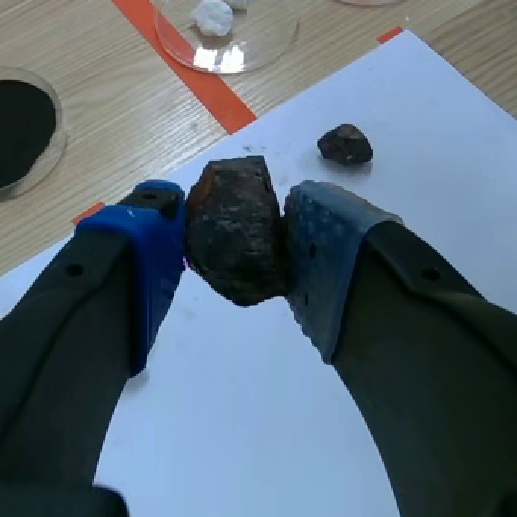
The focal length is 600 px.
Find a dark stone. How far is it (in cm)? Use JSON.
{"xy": [234, 222], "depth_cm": 14.0}
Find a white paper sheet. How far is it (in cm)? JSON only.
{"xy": [241, 457], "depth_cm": 26.4}
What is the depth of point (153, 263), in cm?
12.4
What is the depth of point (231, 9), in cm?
37.1
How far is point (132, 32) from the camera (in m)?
0.39
